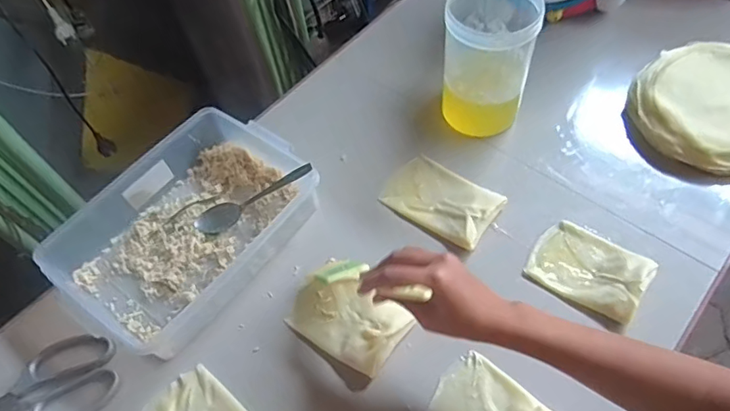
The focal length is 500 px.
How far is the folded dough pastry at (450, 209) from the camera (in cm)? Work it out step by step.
Edges: (390, 176), (489, 226)
Real span ≈ 13.8 cm
Apparent span = √((489 - 390)² + (226 - 176)²) = 111 px
Depth = focal length · real span / apparent span = 500 · 13.8 / 111 = 62.2 cm
